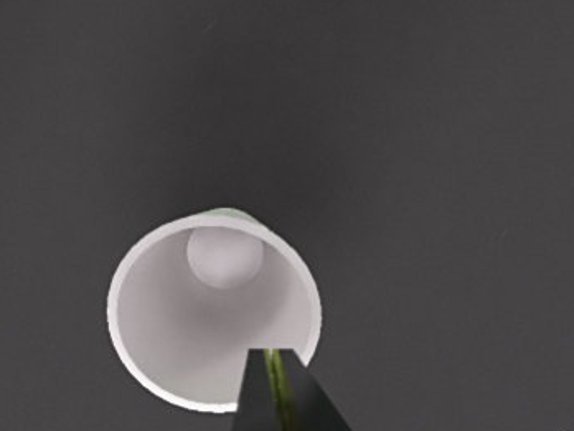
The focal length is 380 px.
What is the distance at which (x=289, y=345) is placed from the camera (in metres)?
0.12

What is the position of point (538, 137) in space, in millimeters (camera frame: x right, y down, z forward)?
(170, -59, 215)

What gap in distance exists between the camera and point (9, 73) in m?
0.17

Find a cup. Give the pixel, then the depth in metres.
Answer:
(210, 306), 0.179 metres

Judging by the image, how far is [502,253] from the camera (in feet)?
0.73

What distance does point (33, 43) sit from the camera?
171 millimetres

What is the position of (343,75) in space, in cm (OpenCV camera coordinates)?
(3.2, -7.6, 19.6)

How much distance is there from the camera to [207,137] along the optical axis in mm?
192

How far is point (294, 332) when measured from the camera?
0.415ft

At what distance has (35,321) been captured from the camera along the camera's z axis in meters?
0.19

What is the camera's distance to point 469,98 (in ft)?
0.67
